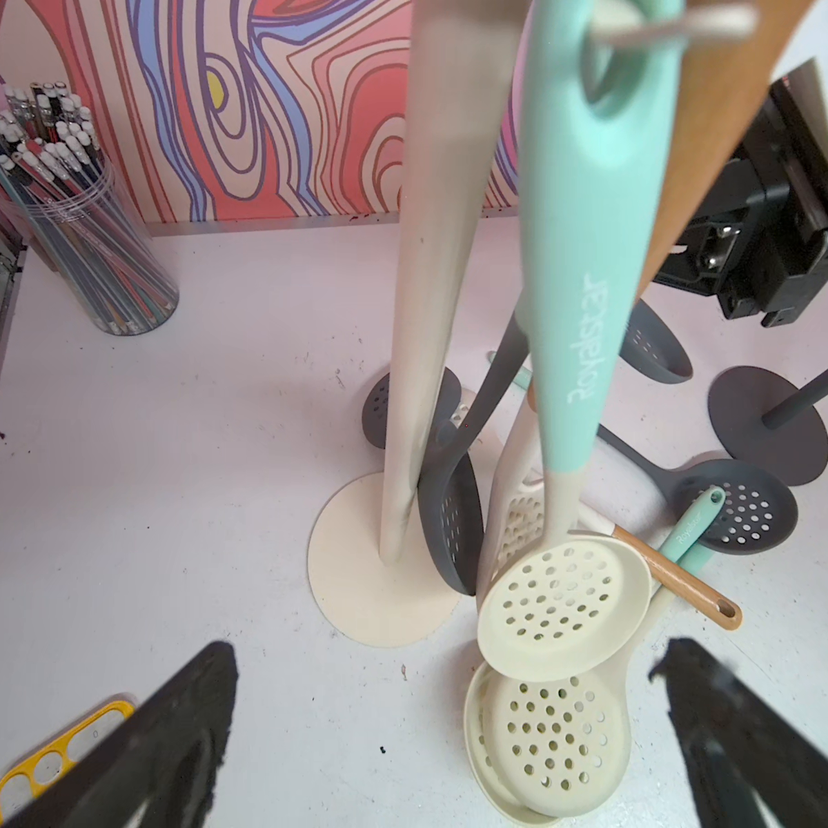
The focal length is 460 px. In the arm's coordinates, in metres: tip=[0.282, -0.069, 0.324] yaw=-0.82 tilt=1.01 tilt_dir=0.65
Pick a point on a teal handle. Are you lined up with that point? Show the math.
Teal handle: at (586, 317)
Going straight down, the gripper lands at: (387, 692)
Error right in the image ≈ 0.015 m
Error up in the image ≈ 0.046 m
Image right, in the arm's axes = (cos(yaw), sin(yaw)) = (cos(-0.82), sin(-0.82)) = (0.682, -0.731)
Image up, in the arm's axes = (-sin(yaw), cos(yaw)) = (0.731, 0.682)
Move = error right × image right + error up × image up = 0.015 × (0.682, -0.731) + 0.046 × (0.731, 0.682) = (0.044, 0.020) m
Goal = tip + move = (0.282, -0.069) + (0.044, 0.020) = (0.326, -0.049) m
Distance to move = √(0.044² + 0.020²) = 0.048 m
Lined up (within 0.02 m)? 0.048 ≥ 0.02, so no
